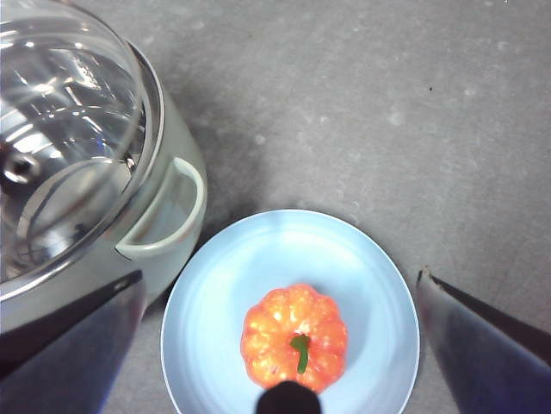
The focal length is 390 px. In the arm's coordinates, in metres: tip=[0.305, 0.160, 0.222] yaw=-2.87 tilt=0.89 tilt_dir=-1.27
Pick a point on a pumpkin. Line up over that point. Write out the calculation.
Pumpkin: at (294, 339)
Going straight down, the gripper lands at: (287, 354)
Offset right in the image ≈ 0.005 m
Offset up in the image ≈ 0.009 m
Image right, in the arm's axes = (cos(yaw), sin(yaw)) = (cos(-2.87), sin(-2.87)) = (-0.963, -0.268)
Image up, in the arm's axes = (-sin(yaw), cos(yaw)) = (0.268, -0.963)
Move = offset right · image right + offset up · image up = 0.005 · (-0.963, -0.268) + 0.009 · (0.268, -0.963) = (-0.002, -0.010) m
Goal = tip + move = (0.305, 0.160) + (-0.002, -0.010) = (0.303, 0.150) m
Distance to move = √((-0.002)² + (-0.010)²) = 0.010 m
Already lined up (within 0.02 m)? 0.010 < 0.02, so yes
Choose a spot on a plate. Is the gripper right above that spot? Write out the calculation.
Plate: at (216, 294)
Going straight down, the gripper lands at: (287, 354)
Offset right in the image ≈ -0.064 m
Offset up in the image ≈ 0.058 m
Image right, in the arm's axes = (cos(yaw), sin(yaw)) = (cos(-2.87), sin(-2.87)) = (-0.963, -0.268)
Image up, in the arm's axes = (-sin(yaw), cos(yaw)) = (0.268, -0.963)
Move = offset right · image right + offset up · image up = -0.064 · (-0.963, -0.268) + 0.058 · (0.268, -0.963) = (0.077, -0.039) m
Goal = tip + move = (0.305, 0.160) + (0.077, -0.039) = (0.382, 0.121) m
Distance to move = √(0.077² + (-0.039)²) = 0.086 m
Lined up (within 0.02 m)? 0.086 ≥ 0.02, so no
